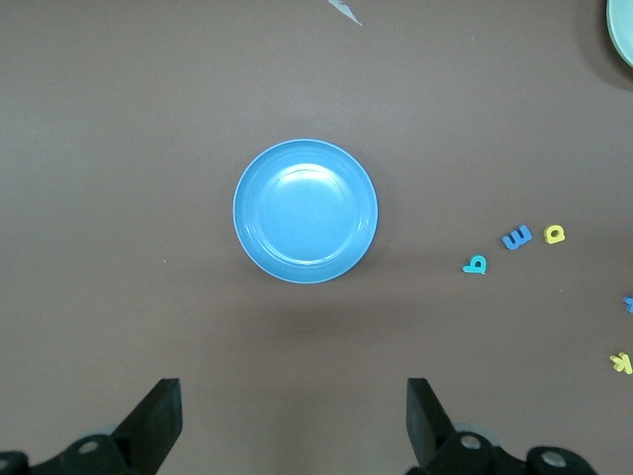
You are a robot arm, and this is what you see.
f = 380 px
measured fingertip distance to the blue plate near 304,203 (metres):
0.39
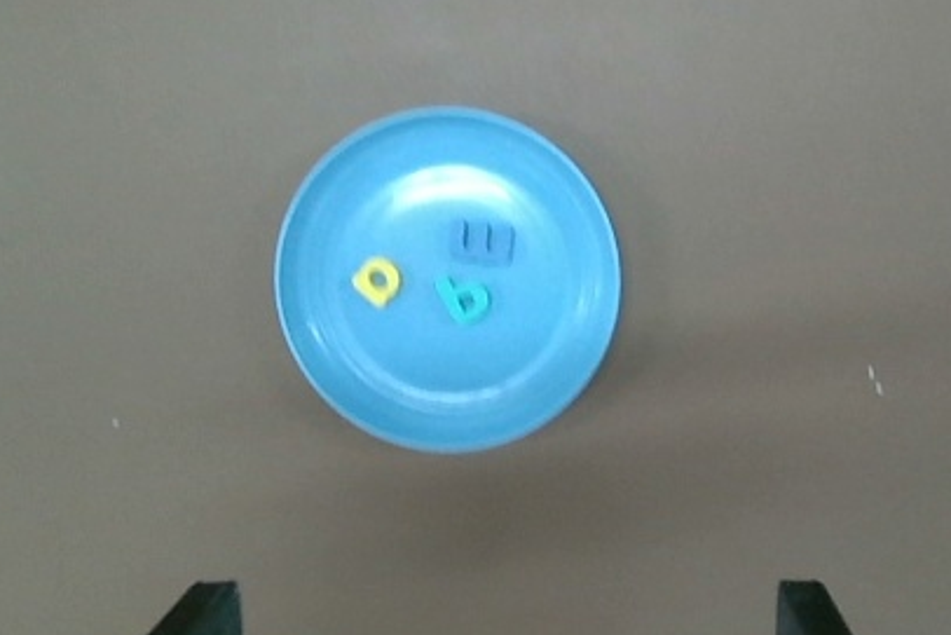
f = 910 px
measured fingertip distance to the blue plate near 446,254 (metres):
0.38
